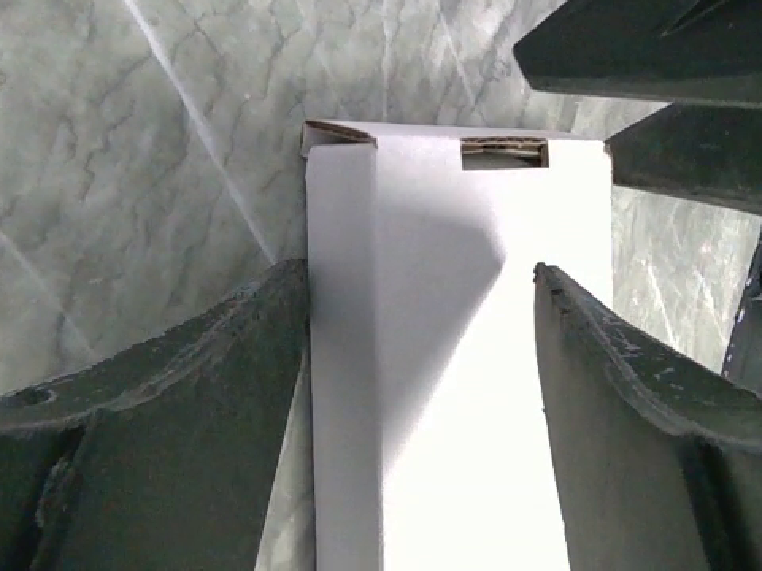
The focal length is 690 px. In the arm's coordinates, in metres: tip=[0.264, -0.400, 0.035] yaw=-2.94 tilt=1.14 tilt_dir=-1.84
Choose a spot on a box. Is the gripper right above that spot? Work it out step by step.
Box: pixel (446, 205)
Where the gripper would land: (414, 274)
Error right in the image ≈ 0.003 m
Error up in the image ≈ 0.015 m
Image right, in the arm's axes = (cos(yaw), sin(yaw)) = (cos(-2.94), sin(-2.94)) = (-0.980, -0.200)
Image up, in the arm's axes = (-sin(yaw), cos(yaw)) = (0.200, -0.980)
Move = error right · image right + error up · image up = 0.003 · (-0.980, -0.200) + 0.015 · (0.200, -0.980) = (0.000, -0.015) m
Goal = tip + move = (0.264, -0.400) + (0.000, -0.015) = (0.264, -0.415) m
Distance to move = √(0.000² + (-0.015)²) = 0.015 m
Lined up (within 0.02 m)? 0.015 < 0.02, so yes
